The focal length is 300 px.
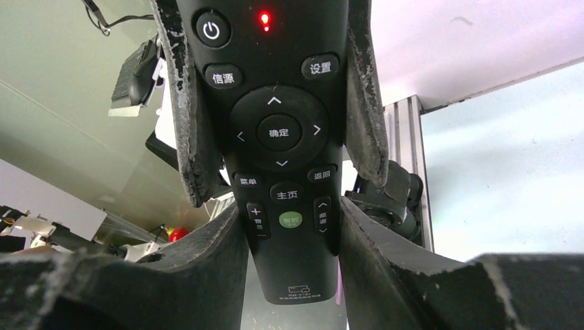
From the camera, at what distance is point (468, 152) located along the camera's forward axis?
0.480 metres

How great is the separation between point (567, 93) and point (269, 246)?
545 millimetres

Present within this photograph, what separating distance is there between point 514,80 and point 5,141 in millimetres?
2045

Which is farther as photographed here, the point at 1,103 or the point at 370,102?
the point at 1,103

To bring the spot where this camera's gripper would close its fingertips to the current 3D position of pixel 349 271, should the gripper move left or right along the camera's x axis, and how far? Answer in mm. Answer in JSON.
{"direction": "right", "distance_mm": 21}

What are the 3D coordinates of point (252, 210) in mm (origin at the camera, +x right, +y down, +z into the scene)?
(-15, 16, 108)

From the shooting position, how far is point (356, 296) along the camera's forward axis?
0.324 feet

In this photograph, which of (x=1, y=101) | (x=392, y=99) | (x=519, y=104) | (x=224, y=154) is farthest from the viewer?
(x=1, y=101)

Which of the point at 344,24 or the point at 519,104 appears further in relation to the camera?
the point at 519,104

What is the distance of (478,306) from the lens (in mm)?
39

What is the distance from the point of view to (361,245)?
9.0 centimetres

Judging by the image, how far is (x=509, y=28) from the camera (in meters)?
0.491

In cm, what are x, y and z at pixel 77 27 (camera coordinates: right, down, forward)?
(-75.5, -48.5, 101.9)

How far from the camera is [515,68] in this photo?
21.22 inches

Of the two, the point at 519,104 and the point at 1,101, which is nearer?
the point at 519,104

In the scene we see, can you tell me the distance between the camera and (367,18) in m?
0.078

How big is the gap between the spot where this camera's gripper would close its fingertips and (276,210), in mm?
42

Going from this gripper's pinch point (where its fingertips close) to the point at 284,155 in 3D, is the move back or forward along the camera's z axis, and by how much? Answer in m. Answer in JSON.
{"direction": "back", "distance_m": 0.058}

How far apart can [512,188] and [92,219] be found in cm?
208.4

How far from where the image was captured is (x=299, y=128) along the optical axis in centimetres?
8.7

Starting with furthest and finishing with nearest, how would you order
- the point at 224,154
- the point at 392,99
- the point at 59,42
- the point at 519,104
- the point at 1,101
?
the point at 1,101, the point at 59,42, the point at 392,99, the point at 519,104, the point at 224,154

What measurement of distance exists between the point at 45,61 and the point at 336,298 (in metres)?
1.338

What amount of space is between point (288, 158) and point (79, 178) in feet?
6.448

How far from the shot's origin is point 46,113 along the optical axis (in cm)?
130.0

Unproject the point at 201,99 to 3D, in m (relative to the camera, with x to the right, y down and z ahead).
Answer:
(-0.025, -0.018, 0.079)

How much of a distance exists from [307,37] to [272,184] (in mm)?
48

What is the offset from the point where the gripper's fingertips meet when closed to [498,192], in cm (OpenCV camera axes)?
(29.0, 2.0, 26.7)
